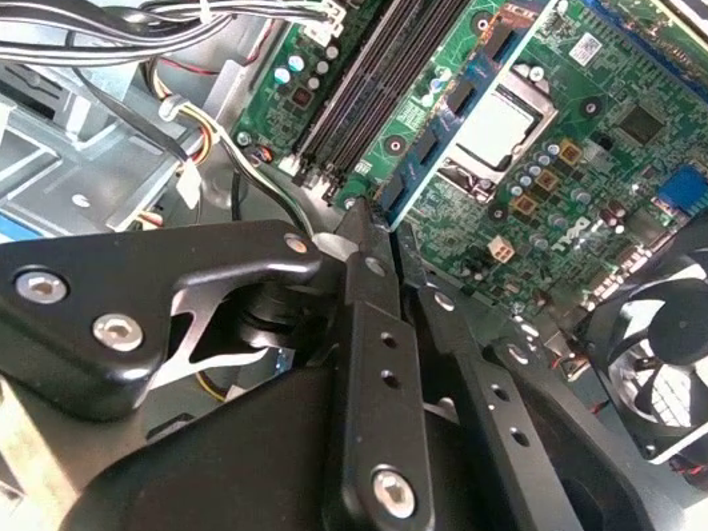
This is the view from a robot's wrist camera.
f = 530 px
depth of the surface at [448, 367]
A) 47 mm
B) 103 mm
Answer: B) 103 mm
Estimate depth: the surface at [138, 263].
A) 88 mm
B) 136 mm
Answer: A) 88 mm
i need the depth for the surface at [663, 42]
A) 233 mm
B) 146 mm
C) 92 mm
Answer: A) 233 mm
What depth would a depth sensor at the camera report for the surface at [67, 367]?
A) 68 mm
B) 111 mm
C) 183 mm
Answer: A) 68 mm
Can you measure the surface at [138, 263] to the surface at [448, 367]?
A) 20 mm
B) 60 mm
C) 34 mm
Answer: B) 60 mm
Is the surface at [134, 458] at less than 30 mm from the camera?
A) Yes
B) No
Answer: B) No
If I drew a straight line from the surface at [67, 367] to the surface at [147, 367], how long would it be?
Answer: 10 mm
please estimate depth for the surface at [98, 35]
A) 420 mm
B) 194 mm
Answer: B) 194 mm
